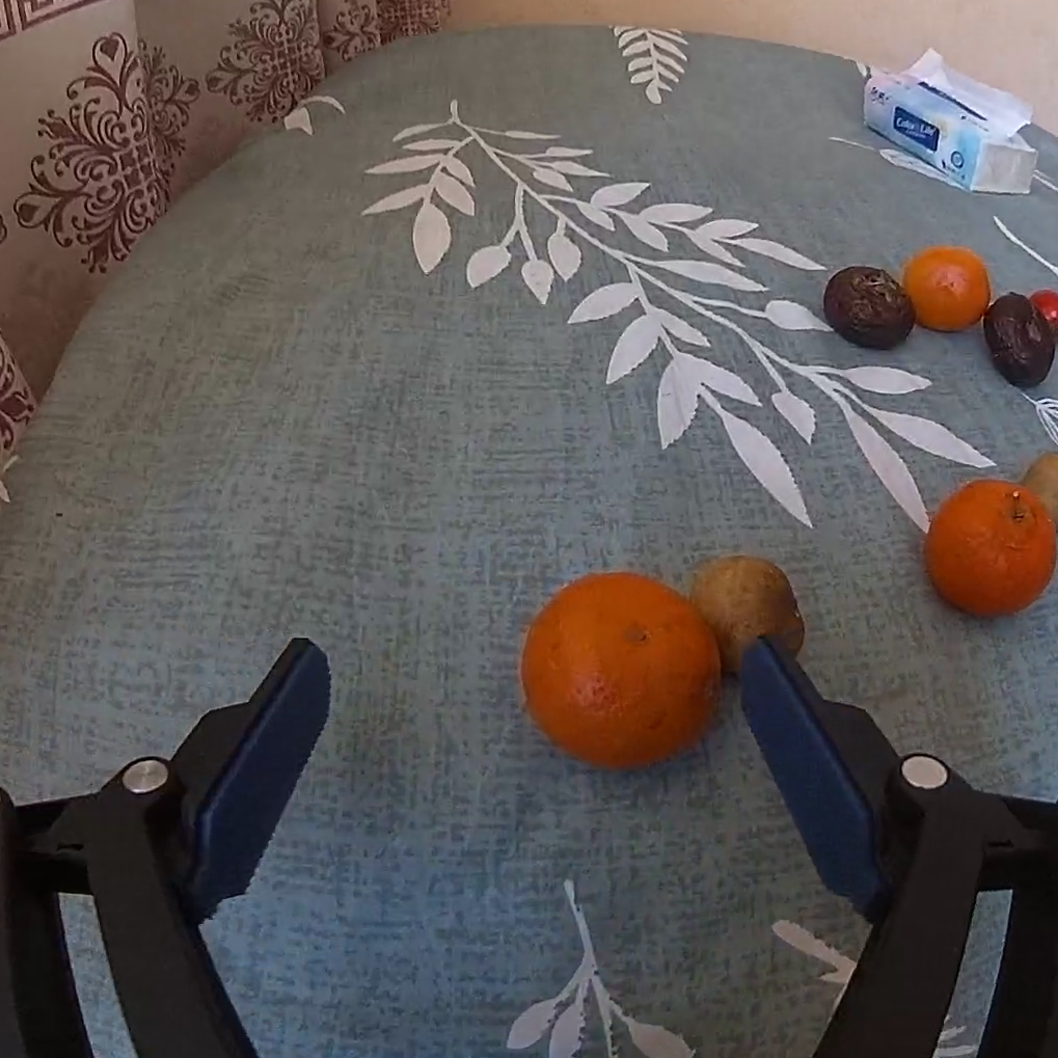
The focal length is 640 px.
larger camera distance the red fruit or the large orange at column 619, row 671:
the red fruit
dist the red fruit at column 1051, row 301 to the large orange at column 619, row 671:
11 in
